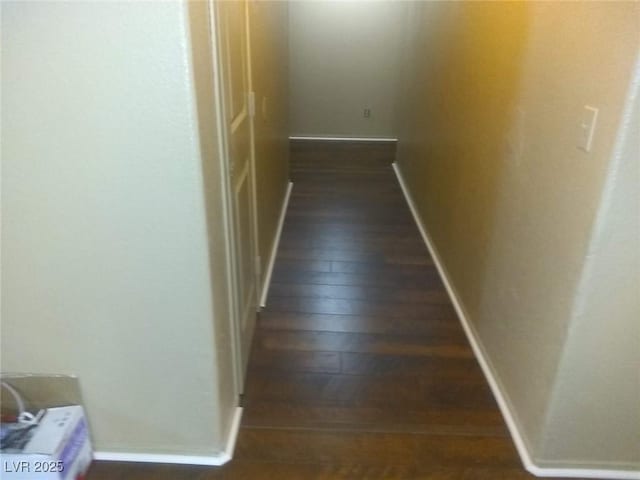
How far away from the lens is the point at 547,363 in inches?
60.3

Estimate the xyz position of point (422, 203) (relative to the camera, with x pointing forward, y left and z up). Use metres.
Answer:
(3.56, -0.76, 0.27)

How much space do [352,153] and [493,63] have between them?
345 centimetres

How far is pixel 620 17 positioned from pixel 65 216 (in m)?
1.49

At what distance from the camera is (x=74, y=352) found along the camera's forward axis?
1470 mm

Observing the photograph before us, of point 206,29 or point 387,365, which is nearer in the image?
point 206,29

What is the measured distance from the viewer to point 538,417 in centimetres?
159

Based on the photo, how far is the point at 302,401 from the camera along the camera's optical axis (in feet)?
6.23

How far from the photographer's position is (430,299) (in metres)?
2.64

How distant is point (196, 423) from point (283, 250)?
165cm

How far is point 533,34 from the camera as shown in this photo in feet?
5.57

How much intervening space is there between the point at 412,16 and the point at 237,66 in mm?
3153

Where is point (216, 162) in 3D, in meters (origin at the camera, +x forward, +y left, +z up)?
(1.39, 0.30, 0.22)

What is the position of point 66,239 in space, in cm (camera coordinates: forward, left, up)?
(131, 69, 0)

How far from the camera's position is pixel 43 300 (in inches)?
55.0

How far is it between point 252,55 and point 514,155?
1.18 metres

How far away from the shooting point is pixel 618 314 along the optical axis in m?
1.37

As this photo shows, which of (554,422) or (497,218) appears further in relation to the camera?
(497,218)

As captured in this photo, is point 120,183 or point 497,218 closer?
point 120,183

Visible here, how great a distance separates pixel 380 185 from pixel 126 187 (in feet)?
11.2

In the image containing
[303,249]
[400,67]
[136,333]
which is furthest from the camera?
[400,67]

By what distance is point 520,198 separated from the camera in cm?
178

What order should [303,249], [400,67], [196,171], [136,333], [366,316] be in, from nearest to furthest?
[196,171], [136,333], [366,316], [303,249], [400,67]
